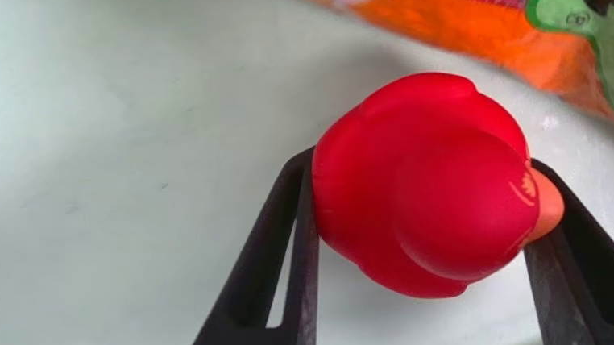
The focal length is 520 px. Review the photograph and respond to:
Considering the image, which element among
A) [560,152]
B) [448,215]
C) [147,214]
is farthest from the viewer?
[147,214]

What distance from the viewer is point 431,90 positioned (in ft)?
0.39

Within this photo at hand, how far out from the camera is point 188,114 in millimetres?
146

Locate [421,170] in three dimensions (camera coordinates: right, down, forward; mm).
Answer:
(23, 0, 101)

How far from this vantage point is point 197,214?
153 mm

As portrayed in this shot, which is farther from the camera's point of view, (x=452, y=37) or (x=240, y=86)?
(x=240, y=86)

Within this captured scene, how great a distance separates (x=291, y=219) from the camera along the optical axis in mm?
116

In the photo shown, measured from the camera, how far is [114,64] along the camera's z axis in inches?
5.71

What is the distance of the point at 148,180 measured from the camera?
15.2 centimetres

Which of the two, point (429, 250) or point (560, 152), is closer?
point (429, 250)

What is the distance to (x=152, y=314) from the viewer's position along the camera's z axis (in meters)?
0.16

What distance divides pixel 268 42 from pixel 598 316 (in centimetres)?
10.0

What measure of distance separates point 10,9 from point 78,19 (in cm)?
1.8

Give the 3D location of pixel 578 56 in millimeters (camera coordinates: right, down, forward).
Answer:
(52, -23, 95)

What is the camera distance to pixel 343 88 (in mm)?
138

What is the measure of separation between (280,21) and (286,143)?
0.03 m

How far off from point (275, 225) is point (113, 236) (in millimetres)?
68
